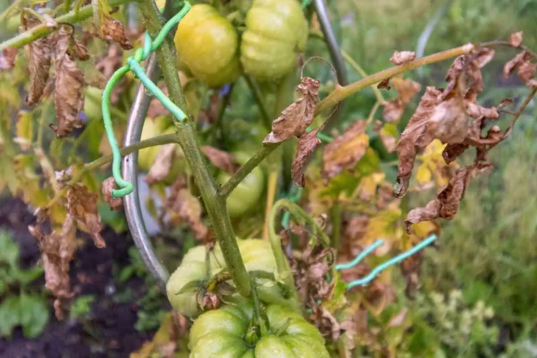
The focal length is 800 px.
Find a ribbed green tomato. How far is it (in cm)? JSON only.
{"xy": [217, 263], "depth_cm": 55.3}
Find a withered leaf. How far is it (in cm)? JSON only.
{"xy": [66, 88], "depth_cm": 48.0}
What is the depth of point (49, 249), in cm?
54.1
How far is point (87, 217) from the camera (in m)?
0.523
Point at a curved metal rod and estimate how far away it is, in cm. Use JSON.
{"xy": [133, 177], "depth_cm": 52.3}
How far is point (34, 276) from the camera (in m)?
1.032
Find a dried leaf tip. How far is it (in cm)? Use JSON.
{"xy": [296, 113], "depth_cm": 42.8}
